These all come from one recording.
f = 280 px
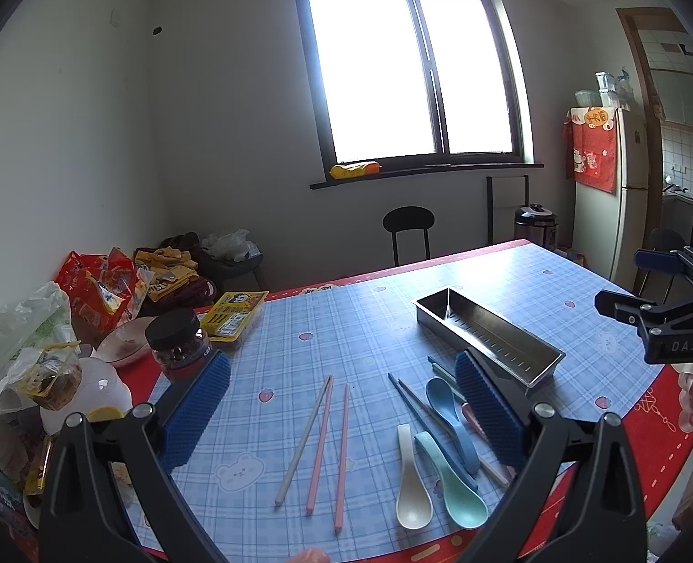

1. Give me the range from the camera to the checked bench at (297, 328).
Roughly 57.0 cm
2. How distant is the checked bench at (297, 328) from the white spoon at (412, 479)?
Roughly 39.1 cm
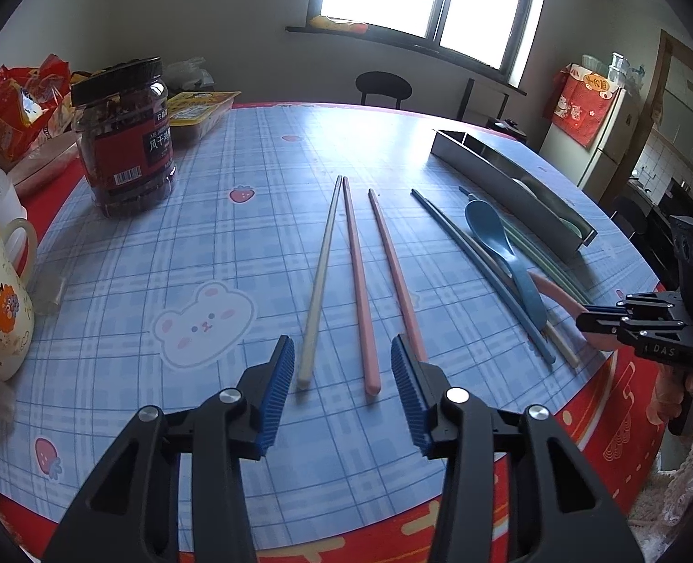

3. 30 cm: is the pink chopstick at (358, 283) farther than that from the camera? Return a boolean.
False
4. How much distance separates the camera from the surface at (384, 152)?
Roughly 36.5 cm
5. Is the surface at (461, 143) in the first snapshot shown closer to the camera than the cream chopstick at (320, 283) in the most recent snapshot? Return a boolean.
False
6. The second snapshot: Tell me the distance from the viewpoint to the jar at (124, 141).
Roughly 15.5 cm
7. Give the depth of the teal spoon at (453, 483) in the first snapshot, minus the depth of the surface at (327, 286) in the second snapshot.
3.4 cm
